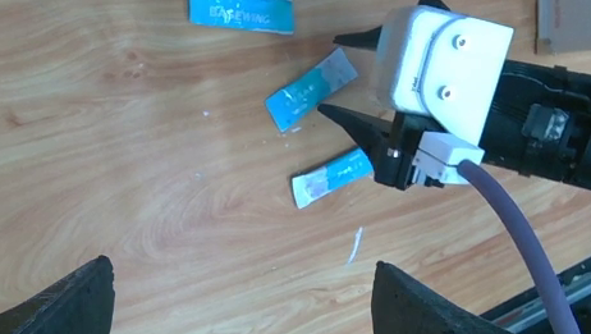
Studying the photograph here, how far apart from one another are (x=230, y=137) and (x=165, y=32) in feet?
0.26

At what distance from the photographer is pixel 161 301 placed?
1.156 ft

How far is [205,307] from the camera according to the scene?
0.37 metres

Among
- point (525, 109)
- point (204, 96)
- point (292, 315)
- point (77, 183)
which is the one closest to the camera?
point (525, 109)

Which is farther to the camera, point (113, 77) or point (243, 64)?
point (243, 64)

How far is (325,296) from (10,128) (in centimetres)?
25.3

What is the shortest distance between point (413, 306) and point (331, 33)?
317 millimetres

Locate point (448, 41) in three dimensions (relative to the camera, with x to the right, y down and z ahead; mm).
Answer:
(58, -48, 221)

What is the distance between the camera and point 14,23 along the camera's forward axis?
293 millimetres

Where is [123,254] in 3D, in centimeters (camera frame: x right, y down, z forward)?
(-10.8, 5.4, 33.5)

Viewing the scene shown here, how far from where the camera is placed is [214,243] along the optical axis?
37.0cm

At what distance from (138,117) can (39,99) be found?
0.06m

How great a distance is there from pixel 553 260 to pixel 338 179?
0.29 metres

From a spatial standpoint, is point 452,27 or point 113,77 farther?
point 113,77

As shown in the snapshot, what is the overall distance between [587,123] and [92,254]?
27.7 cm

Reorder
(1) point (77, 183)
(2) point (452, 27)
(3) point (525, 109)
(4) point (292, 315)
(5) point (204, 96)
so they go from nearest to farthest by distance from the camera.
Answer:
1. (2) point (452, 27)
2. (3) point (525, 109)
3. (1) point (77, 183)
4. (5) point (204, 96)
5. (4) point (292, 315)

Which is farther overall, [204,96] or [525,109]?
[204,96]

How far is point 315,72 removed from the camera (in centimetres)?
39.8

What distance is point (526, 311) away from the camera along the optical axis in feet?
1.85

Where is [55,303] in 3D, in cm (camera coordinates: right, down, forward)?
(-4.7, 2.6, 10.2)

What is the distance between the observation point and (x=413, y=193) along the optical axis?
46.4cm

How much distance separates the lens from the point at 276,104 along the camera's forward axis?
0.38 metres

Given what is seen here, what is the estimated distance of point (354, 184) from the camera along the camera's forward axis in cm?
43.0
